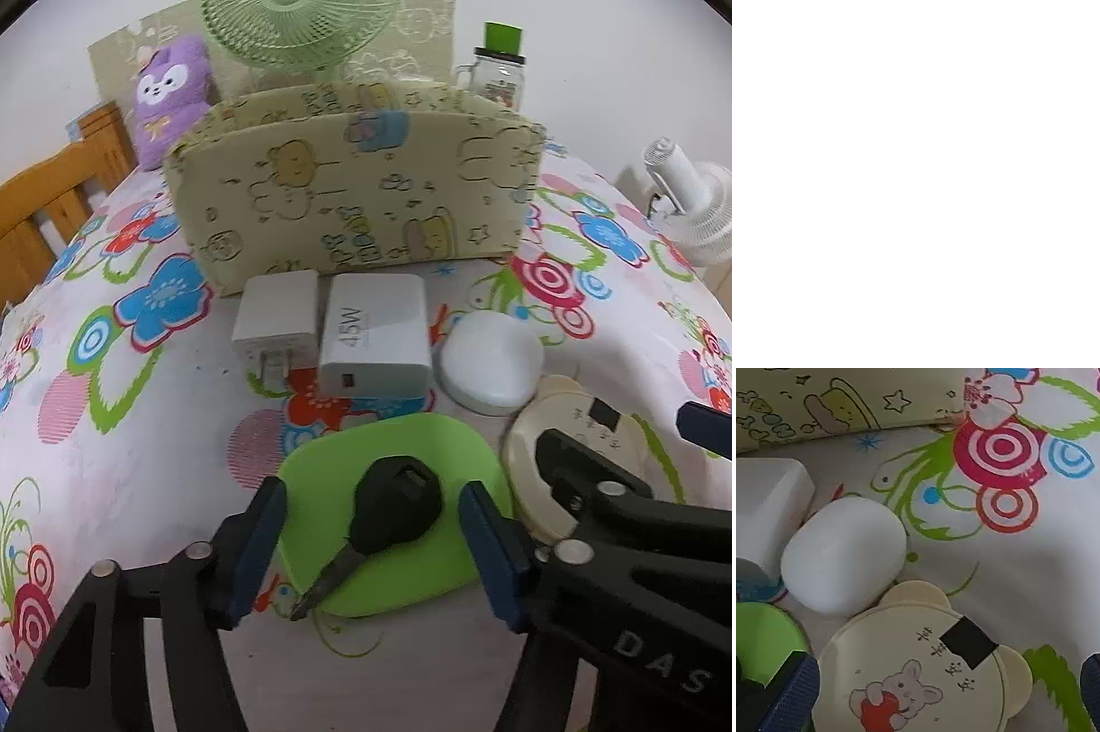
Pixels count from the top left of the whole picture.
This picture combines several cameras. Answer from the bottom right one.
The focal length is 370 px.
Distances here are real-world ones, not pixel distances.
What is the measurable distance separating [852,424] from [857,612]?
0.105 m

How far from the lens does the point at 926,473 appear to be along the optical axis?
0.612 feet

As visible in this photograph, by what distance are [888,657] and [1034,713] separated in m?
0.058

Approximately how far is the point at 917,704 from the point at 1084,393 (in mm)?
206

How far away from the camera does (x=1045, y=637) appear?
0.454ft

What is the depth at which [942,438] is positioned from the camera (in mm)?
198

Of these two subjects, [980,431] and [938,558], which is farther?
[980,431]

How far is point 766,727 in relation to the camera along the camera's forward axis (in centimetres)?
7.7

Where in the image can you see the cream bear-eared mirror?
(910, 706)

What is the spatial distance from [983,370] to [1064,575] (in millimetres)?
153

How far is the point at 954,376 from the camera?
0.169 meters

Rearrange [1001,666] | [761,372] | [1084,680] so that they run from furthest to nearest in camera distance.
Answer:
[761,372]
[1001,666]
[1084,680]

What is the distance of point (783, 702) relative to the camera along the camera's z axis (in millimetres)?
88

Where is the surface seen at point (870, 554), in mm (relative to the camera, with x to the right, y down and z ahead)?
(-19, 2, 149)

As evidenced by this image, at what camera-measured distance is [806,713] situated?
10.3 cm

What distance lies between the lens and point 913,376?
0.549 feet

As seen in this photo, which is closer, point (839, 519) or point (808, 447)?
point (839, 519)

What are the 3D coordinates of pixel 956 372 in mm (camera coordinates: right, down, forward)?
(17, -86, 166)
